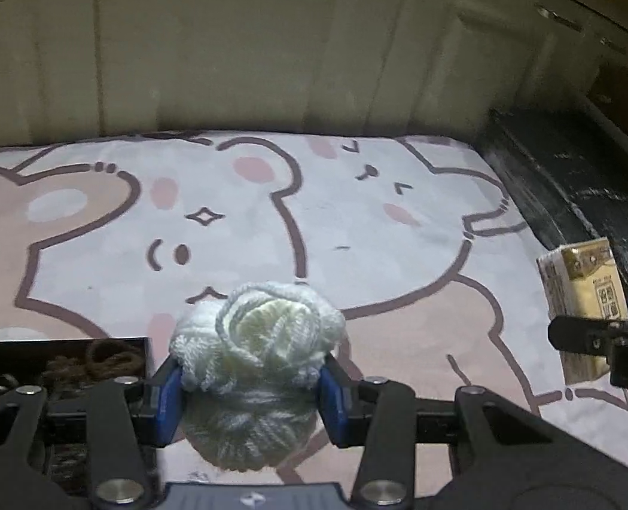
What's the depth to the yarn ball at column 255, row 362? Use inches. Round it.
~4 inches.
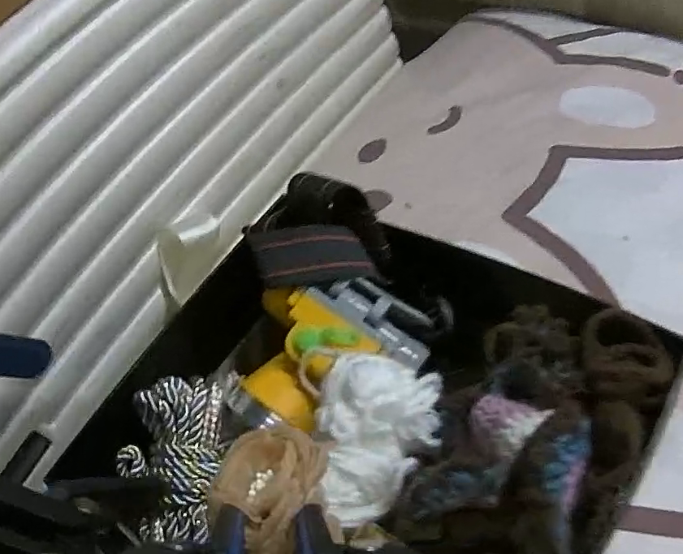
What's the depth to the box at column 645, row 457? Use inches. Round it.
~7 inches.
